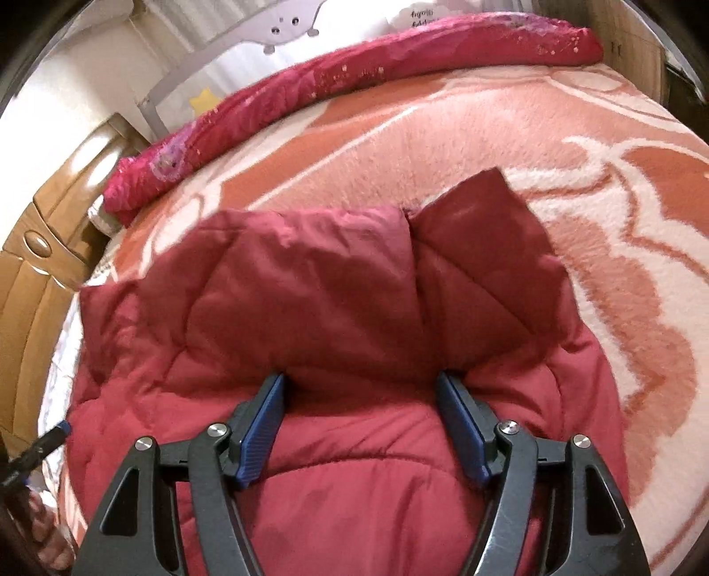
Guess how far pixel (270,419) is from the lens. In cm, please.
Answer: Depth: 8.9 centimeters.
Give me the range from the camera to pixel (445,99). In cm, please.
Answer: About 32.7 centimeters from the camera.
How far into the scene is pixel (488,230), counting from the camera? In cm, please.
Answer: 9.9 centimeters.
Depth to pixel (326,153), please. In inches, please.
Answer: Estimated at 13.5 inches.
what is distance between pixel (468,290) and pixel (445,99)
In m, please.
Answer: I'd say 0.400 meters.
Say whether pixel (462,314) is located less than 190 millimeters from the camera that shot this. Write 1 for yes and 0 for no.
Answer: 1
